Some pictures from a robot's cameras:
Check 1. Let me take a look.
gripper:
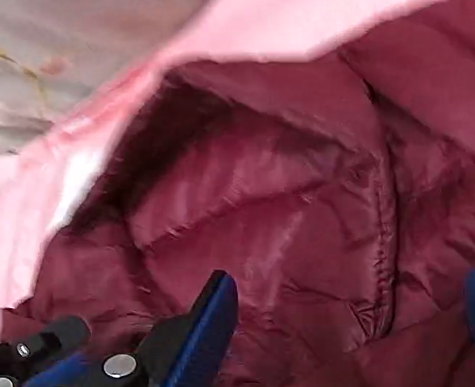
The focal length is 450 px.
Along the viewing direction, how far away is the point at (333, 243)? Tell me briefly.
About 141 millimeters from the camera.

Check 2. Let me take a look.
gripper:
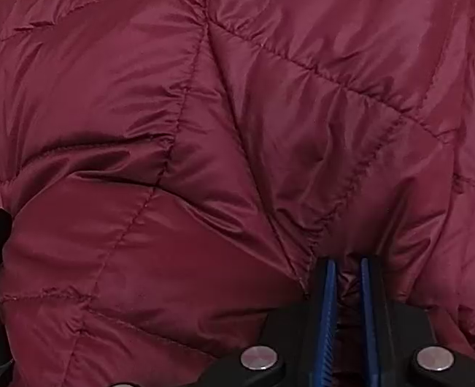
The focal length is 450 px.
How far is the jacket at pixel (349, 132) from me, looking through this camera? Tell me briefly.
Depth: 110 millimeters.

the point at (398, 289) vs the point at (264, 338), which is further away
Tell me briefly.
the point at (398, 289)

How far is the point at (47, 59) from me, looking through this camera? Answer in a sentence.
Its depth is about 142 millimeters.

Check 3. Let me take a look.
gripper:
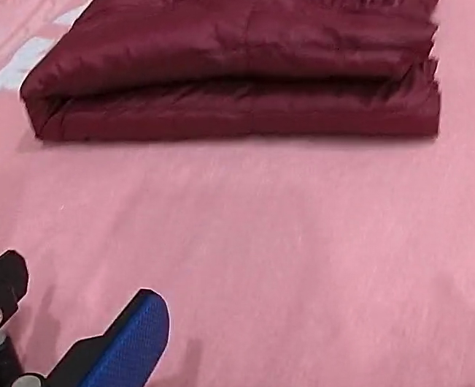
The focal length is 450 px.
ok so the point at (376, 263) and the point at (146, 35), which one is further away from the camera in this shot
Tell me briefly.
The point at (146, 35).

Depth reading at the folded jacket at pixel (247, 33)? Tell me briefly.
Roughly 205 millimeters from the viewpoint.

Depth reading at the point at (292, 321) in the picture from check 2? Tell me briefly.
89 millimeters from the camera.

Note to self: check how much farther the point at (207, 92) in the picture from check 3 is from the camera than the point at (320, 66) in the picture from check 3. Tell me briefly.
Just about 32 millimeters.

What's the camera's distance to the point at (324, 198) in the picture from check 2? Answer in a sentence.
It's 114 millimeters away.

